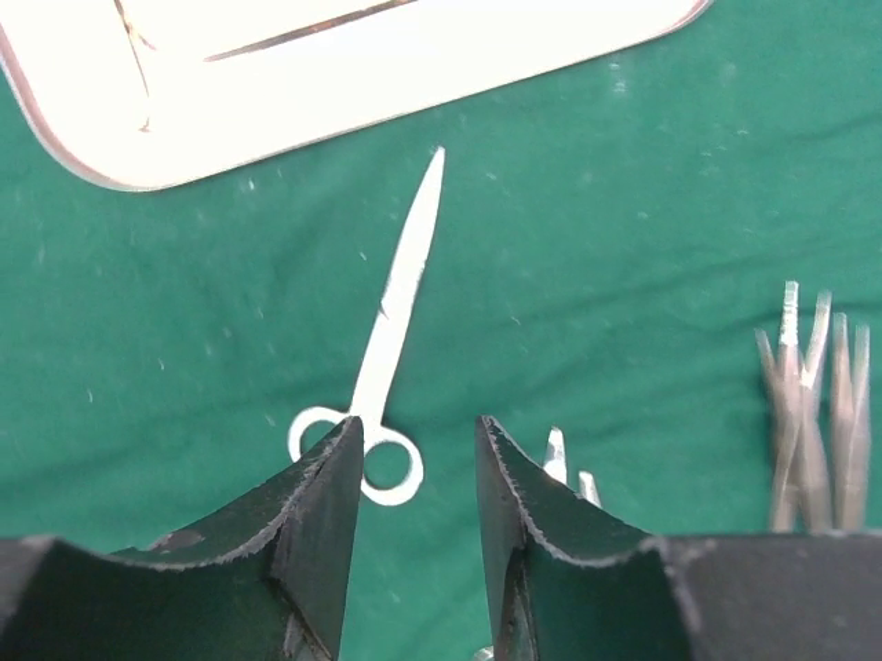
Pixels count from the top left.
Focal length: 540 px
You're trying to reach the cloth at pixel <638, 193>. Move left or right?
right
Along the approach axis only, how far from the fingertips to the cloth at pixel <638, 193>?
9.5 cm
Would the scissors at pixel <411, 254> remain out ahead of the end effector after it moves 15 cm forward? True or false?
false
